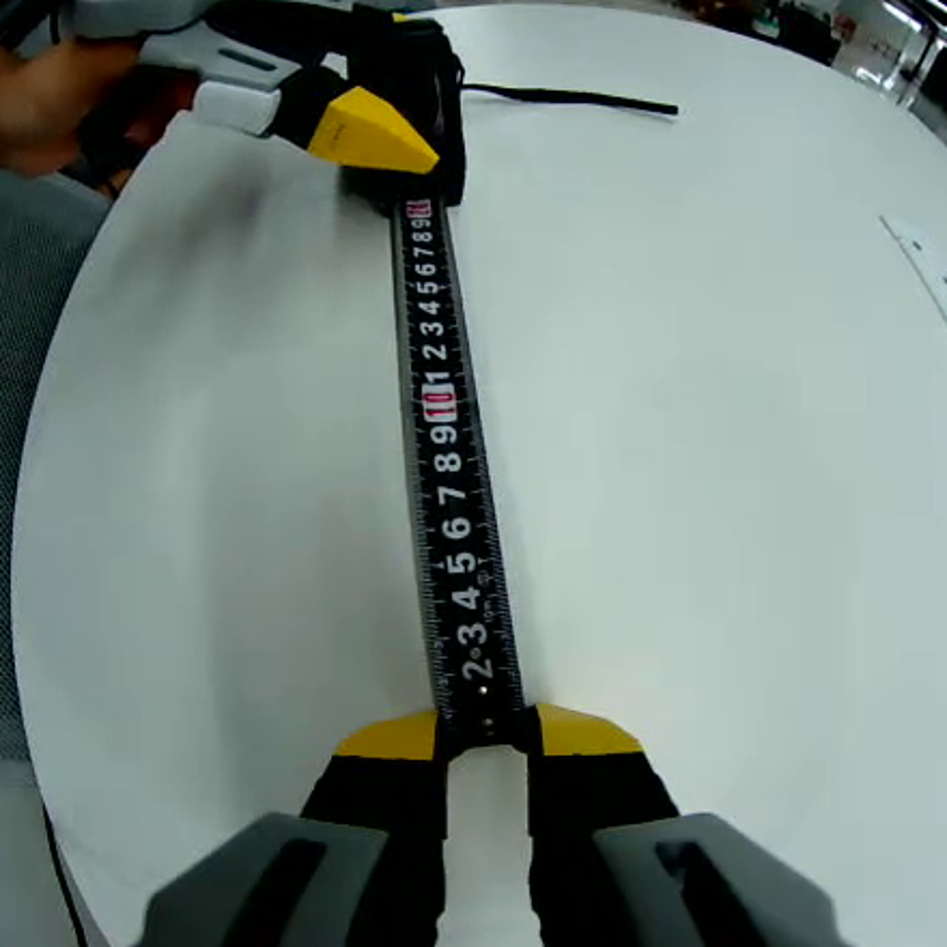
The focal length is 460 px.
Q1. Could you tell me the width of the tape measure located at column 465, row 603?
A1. about 0.022m

